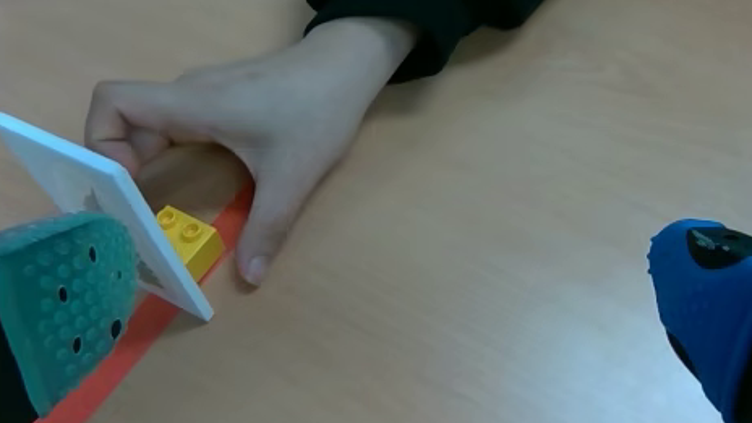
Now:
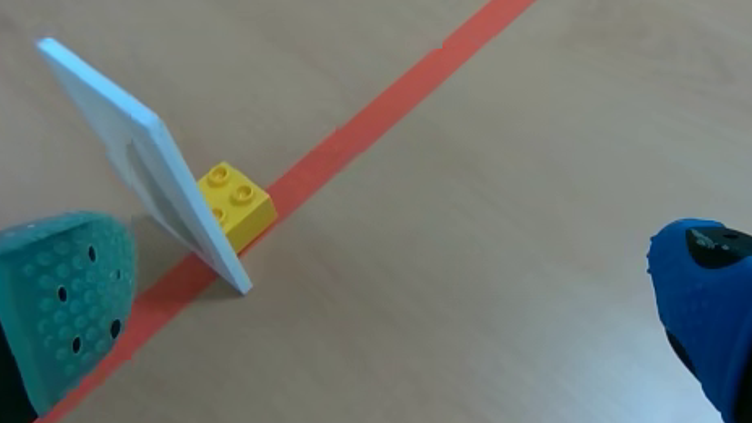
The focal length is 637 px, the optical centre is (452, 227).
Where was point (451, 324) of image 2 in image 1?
[398, 314]
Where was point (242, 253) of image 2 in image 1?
[201, 283]
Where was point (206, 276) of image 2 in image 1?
[168, 312]
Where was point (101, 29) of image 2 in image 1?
[18, 105]
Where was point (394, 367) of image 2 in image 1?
[355, 358]
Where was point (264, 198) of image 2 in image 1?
[212, 232]
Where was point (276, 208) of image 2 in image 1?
[223, 241]
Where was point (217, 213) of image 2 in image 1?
[174, 248]
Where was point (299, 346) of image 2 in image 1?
[266, 357]
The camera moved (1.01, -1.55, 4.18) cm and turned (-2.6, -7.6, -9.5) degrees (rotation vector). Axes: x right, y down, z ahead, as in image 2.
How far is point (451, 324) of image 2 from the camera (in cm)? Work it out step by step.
Same point in image 1: (398, 314)
Lens distortion: small
With the camera's turn undone = (398, 314) rotated by (2.6, 7.6, 9.5) degrees = (471, 281)
Parallax in y = 281 − 324 = -43 px
Pixels from centre = 281 − 227 = 54 px
Depth = (focal length × move down − pixels from centre × move ahead) ÷ parallax = (637 × (-1.55) − 54 × 4.18) ÷ (-43) = (-987.35 − 225.72) ÷ (-43) = -1213.07 ÷ (-43) = 28.2 cm
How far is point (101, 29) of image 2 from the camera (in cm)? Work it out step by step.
Same point in image 1: (18, 105)
Lens distortion: too large to triangulate
Estimated depth ≈ 37.4 cm
